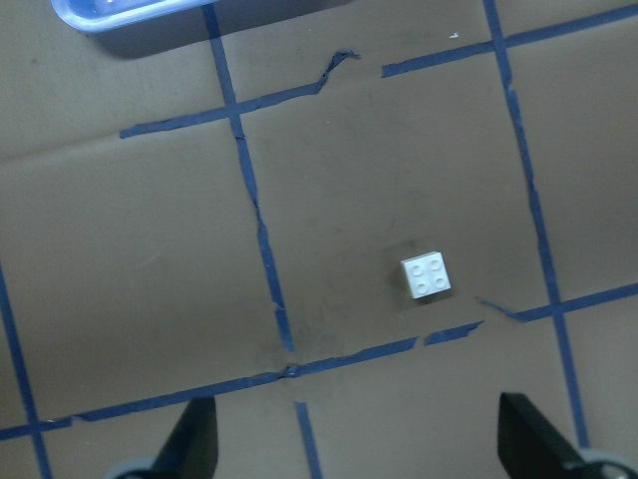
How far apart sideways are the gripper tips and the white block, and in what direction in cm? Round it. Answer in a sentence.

It comes to 8 centimeters to the right.

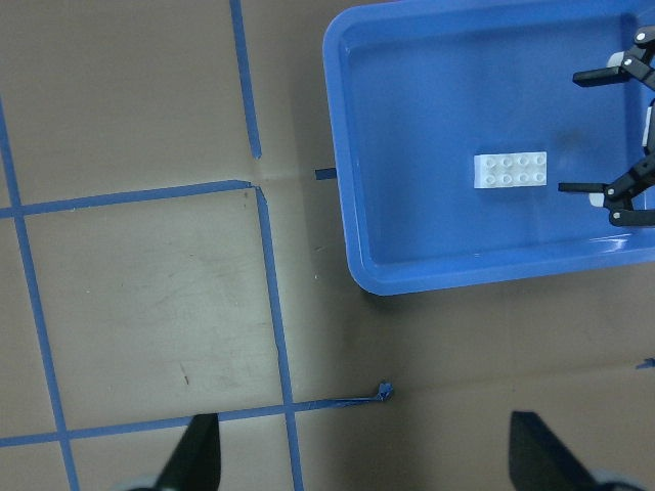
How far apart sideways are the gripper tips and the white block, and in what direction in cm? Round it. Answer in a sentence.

It comes to 15 centimeters to the right.

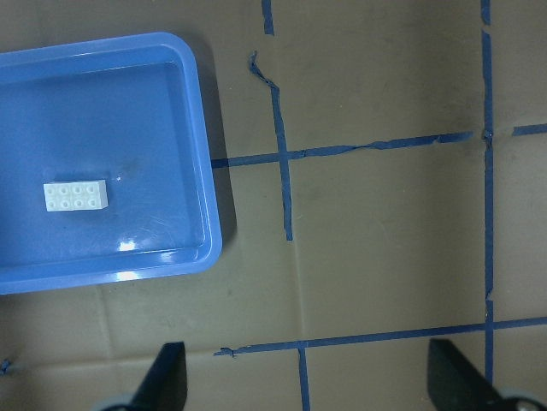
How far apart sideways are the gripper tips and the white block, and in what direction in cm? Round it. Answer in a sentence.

It comes to 24 centimeters to the left.

